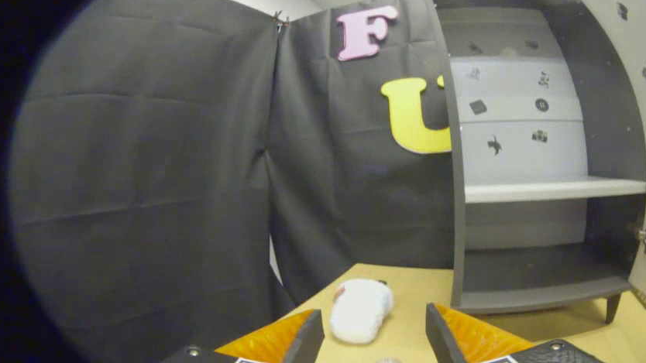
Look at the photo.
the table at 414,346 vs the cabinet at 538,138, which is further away the cabinet
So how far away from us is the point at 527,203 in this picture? 41 cm
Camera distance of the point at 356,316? 39 cm
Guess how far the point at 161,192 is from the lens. 66 cm
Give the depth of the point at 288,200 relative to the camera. 97 cm
